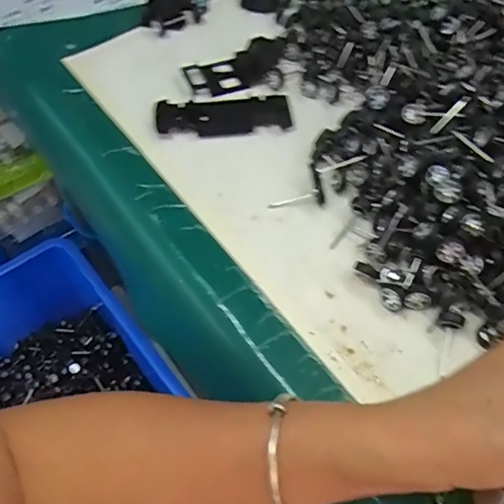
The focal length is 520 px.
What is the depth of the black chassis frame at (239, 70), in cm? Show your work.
Opposite edges: (181, 68), (282, 56)
Real span ≈ 10.1 cm
Apparent span = √((282 - 181)² + (68 - 56)²) = 102 px
Depth = focal length × real span / apparent span = 520 × 10.1 / 102 = 51.5 cm
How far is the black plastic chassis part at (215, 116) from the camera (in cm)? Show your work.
Opposite edges: (154, 119), (290, 113)
Real span ≈ 12.5 cm
Apparent span = √((290 - 154)² + (119 - 113)²) = 136 px
Depth = focal length × real span / apparent span = 520 × 12.5 / 136 = 47.8 cm
